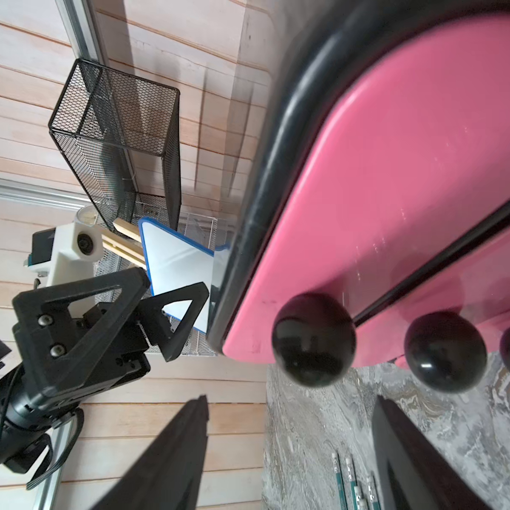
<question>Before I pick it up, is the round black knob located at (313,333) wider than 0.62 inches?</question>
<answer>Yes</answer>
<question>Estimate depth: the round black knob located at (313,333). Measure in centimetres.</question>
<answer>9.0 centimetres</answer>
